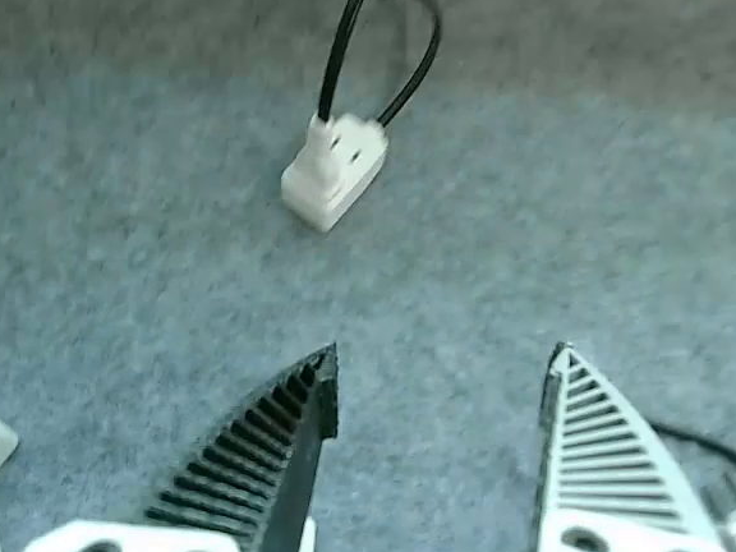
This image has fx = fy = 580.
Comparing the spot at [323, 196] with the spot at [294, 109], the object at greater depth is the spot at [294, 109].
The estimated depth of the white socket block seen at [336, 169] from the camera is 25.1 cm.
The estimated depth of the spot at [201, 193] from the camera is 27.5 cm.
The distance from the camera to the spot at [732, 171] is 33.0 cm.
